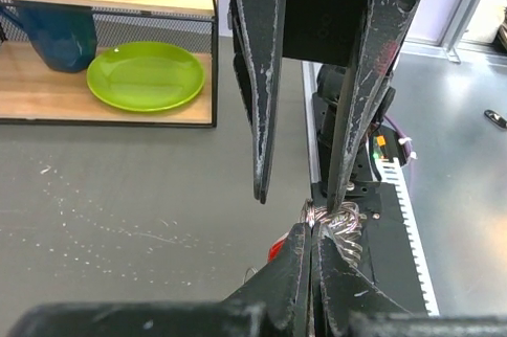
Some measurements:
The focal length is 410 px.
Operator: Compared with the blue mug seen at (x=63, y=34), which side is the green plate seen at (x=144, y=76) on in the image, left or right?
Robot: right
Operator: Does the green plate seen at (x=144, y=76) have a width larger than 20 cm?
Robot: no
